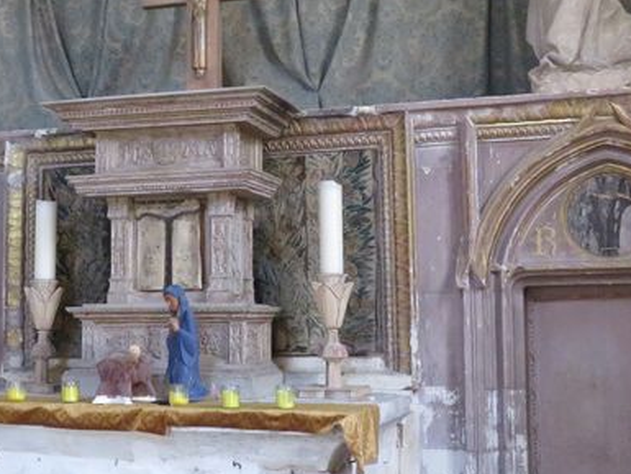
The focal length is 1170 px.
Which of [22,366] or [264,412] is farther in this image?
[22,366]

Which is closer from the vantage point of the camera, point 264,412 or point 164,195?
point 264,412

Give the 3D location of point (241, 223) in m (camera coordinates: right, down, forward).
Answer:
(-0.39, -0.07, 6.05)

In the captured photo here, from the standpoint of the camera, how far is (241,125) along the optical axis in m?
5.94

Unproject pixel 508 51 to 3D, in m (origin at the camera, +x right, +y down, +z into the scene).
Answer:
(1.11, -1.07, 6.89)

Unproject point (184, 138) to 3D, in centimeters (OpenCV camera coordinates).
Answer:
(-68, -51, 602)

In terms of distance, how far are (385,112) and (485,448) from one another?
6.07 feet

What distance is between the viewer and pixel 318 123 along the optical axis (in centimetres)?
651

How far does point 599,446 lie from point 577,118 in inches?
67.3

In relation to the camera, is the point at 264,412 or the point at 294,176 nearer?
the point at 264,412

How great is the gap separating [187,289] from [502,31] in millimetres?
2440

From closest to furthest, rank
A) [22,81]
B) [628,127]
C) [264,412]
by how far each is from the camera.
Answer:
[264,412] → [628,127] → [22,81]

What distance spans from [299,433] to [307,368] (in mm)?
1674

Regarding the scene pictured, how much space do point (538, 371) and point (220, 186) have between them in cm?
199

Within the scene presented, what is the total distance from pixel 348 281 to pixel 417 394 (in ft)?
2.71

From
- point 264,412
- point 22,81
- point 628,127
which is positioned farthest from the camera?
point 22,81

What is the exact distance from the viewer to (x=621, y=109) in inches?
237

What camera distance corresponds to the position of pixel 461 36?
6.90m

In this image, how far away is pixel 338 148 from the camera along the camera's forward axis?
6.51 metres

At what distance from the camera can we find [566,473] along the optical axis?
6.32 metres

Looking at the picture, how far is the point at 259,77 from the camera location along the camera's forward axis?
7.18 metres

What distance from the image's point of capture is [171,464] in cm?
508

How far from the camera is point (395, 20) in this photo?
7.01 metres
